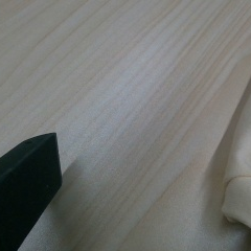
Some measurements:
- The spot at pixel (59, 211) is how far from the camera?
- around 95 millimetres
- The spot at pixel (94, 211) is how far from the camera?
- around 94 millimetres
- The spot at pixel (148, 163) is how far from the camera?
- around 101 millimetres
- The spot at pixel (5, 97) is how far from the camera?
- around 124 millimetres
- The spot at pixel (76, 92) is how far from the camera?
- around 122 millimetres
